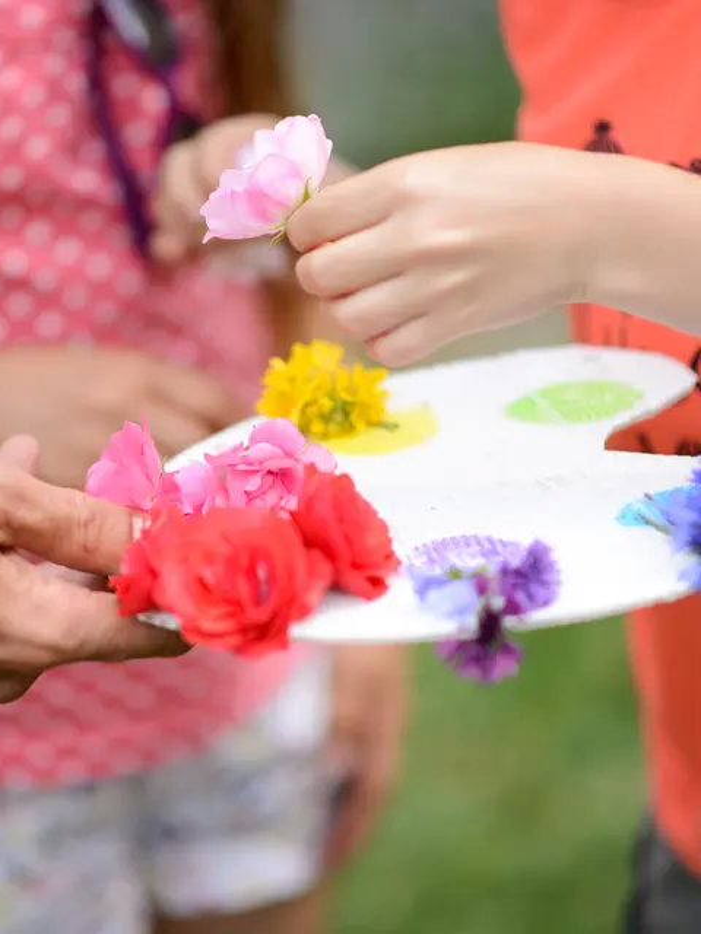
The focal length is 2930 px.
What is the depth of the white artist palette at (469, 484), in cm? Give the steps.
Edge pixels: (335, 460), (699, 460)
True size ≈ 10.8 cm
Size in pixels = 699 − 335 = 364 px
Distance from the camera = focal length × true size / size in pixels = 2930 × 10.8 / 364 = 86.9 cm
